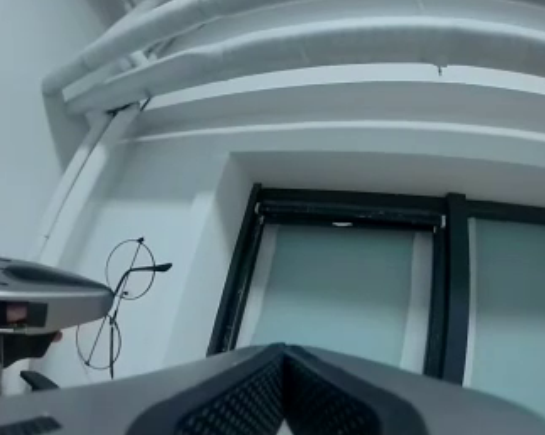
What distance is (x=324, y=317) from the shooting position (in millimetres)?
984

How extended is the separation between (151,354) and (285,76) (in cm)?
116.3

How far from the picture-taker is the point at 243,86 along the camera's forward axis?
104.1 centimetres

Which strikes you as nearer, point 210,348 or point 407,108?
point 407,108

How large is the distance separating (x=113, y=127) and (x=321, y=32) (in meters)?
1.04

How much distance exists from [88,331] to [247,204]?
90.5 centimetres

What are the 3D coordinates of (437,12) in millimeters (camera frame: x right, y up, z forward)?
(841, 1102, 976)

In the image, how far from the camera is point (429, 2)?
1.04 m

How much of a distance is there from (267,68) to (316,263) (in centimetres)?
80.1

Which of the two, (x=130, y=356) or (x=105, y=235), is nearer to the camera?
(x=130, y=356)

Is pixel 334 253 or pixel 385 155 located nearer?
pixel 385 155

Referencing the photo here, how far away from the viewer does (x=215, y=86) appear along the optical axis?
1.11 meters

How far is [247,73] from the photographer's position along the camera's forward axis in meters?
0.86

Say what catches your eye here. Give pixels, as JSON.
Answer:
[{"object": "glasses", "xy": [122, 297]}]

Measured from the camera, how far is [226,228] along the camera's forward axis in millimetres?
1074

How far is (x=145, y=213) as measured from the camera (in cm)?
108.5

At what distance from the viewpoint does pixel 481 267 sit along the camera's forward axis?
837 mm

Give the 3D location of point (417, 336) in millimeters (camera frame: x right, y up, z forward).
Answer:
(548, -459, 829)
